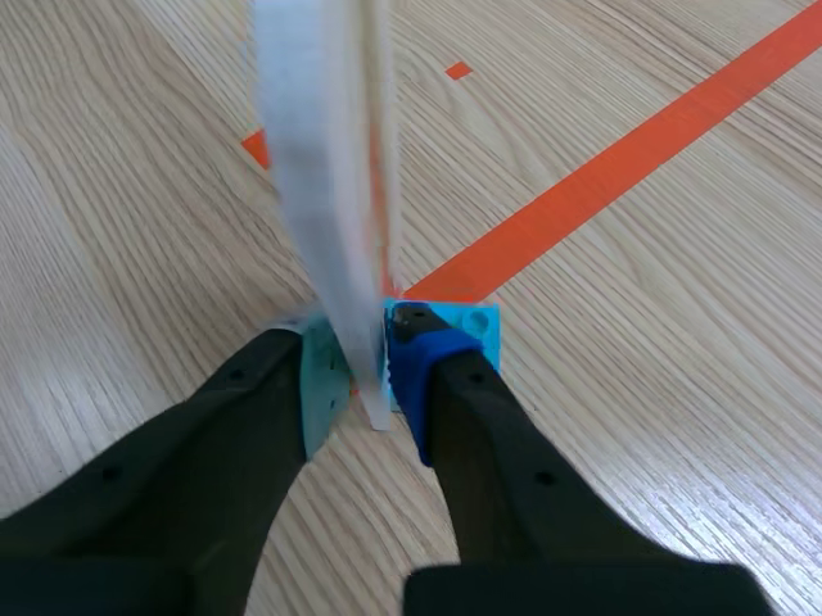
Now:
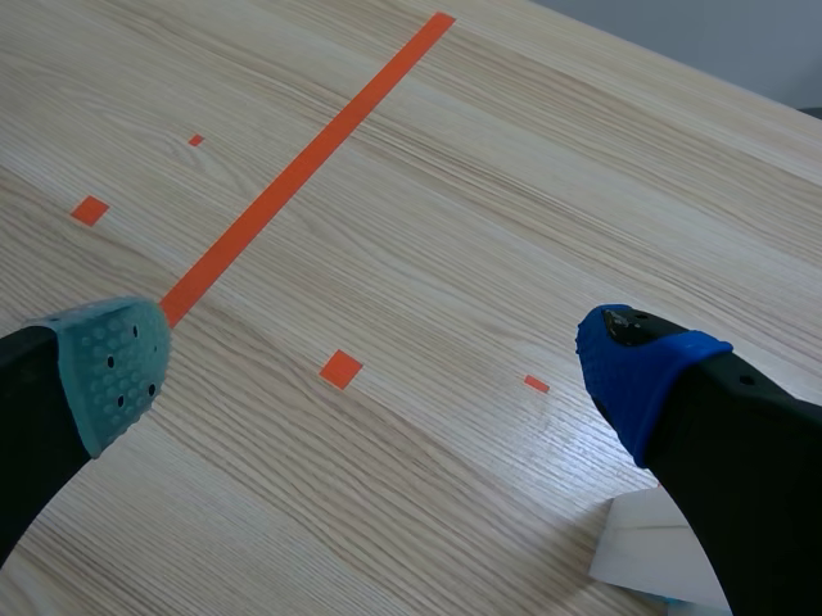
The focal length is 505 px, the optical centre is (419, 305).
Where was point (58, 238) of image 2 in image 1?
[212, 175]
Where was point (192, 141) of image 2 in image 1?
[451, 71]
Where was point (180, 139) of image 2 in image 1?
[433, 62]
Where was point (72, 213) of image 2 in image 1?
[243, 142]
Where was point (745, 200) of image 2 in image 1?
out of view
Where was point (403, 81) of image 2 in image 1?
out of view
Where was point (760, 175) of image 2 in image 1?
out of view
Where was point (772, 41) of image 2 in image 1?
out of view
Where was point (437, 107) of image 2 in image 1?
out of view
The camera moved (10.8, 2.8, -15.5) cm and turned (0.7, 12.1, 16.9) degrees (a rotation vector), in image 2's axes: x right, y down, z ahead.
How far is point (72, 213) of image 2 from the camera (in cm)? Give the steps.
Same point in image 1: (243, 142)
Lens distortion: small
Without the rotation = (243, 142) rotated by (-0.7, -12.1, -16.9) degrees = (68, 212)
Disparity in x = 68 - 72 = -4 px, too small to triangulate
Estimated depth: about 34.5 cm
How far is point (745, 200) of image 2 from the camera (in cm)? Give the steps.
Same point in image 1: out of view, so can't triangulate
Estimated depth: about 37.8 cm
